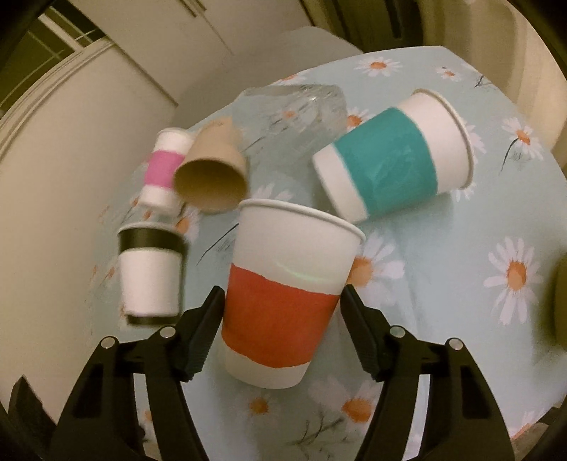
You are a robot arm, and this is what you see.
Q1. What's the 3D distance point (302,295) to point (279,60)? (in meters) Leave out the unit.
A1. 0.545

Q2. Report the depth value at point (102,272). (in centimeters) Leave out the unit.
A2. 31.8

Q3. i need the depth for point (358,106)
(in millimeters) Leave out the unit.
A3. 191

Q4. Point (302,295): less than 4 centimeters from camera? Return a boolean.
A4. False

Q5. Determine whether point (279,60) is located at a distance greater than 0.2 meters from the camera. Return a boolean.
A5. True

